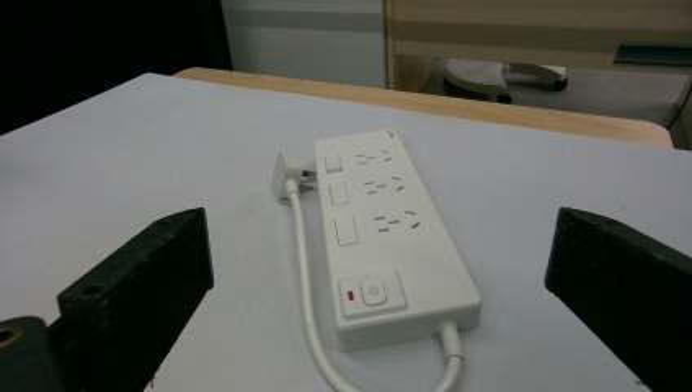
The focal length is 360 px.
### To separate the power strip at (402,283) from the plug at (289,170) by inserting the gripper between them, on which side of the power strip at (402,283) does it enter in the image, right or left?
left

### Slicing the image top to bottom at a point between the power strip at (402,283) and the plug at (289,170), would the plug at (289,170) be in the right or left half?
left

